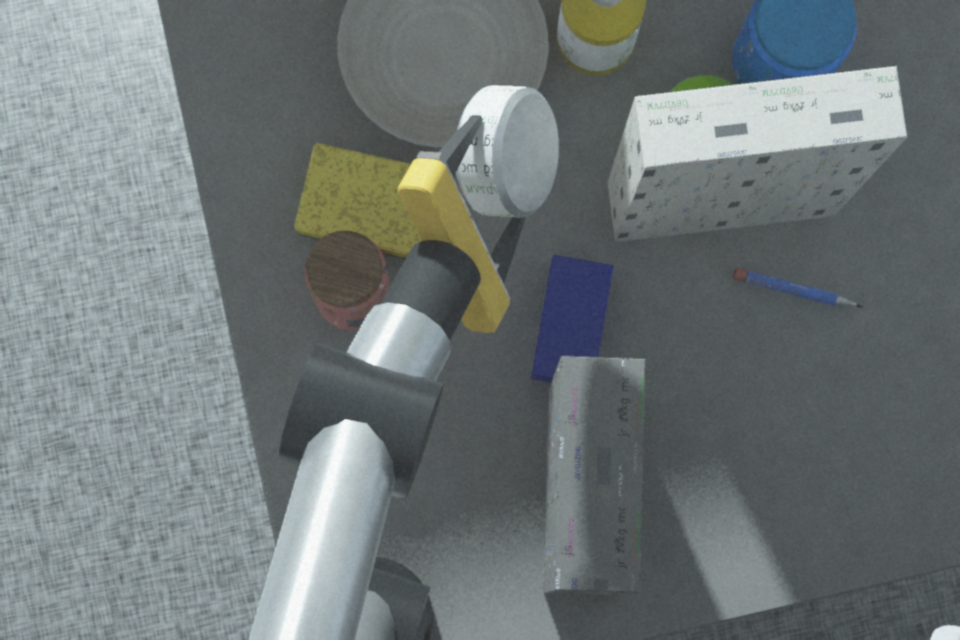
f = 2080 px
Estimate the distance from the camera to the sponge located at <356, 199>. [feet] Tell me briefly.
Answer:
Approximately 5.5 feet.
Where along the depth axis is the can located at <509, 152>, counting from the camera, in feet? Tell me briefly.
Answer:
Roughly 4.4 feet from the viewpoint.
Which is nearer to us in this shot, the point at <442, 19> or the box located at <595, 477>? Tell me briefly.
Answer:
Closer: the box located at <595, 477>
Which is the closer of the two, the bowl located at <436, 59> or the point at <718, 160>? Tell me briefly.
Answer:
The nearer one is the point at <718, 160>.
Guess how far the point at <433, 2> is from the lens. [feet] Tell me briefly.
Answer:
It's roughly 5.7 feet from the lens.
